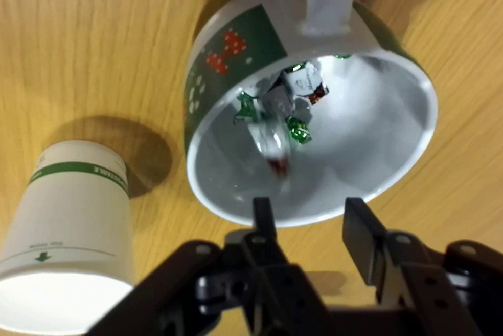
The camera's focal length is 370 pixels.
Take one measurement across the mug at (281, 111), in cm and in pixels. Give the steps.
Physical span ≈ 11.7 cm
Opposite edges: (183, 111), (436, 111)
Apparent span = 436 - 183 = 253 px
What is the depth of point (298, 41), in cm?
14.1
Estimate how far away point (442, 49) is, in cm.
25.9
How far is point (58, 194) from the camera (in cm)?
22.3
